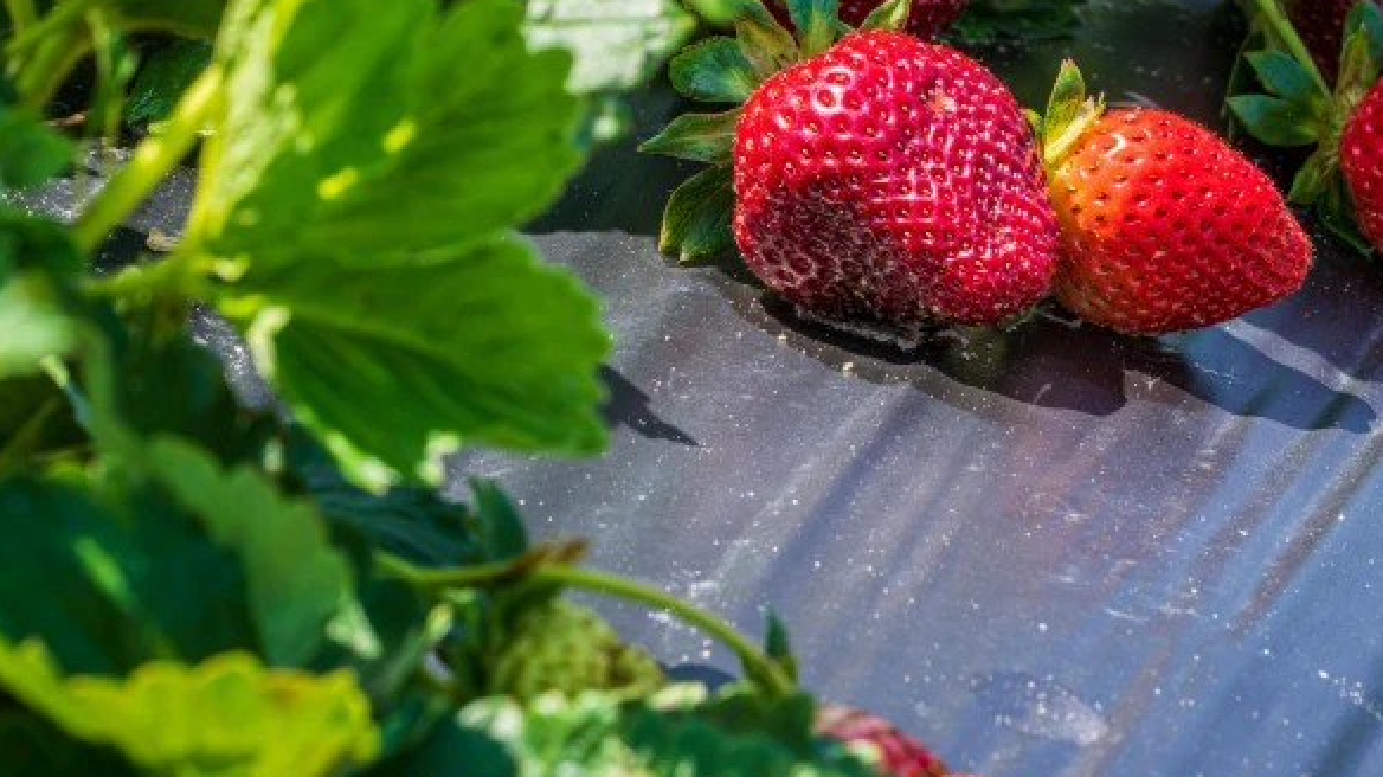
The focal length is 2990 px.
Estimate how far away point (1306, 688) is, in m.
0.362
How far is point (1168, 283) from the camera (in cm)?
41.5
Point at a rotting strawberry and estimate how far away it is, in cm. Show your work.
Location: (860, 167)
Edge pixels: (676, 67), (1050, 271)
Size in the image = √((1050 − 676)² + (271 − 67)²) = 426 px
Real size ≈ 5.8 cm
Depth = focal length × real size ÷ size in the image = 2990 × 5.8 ÷ 426 = 40.7 cm
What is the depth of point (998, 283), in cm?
40.3
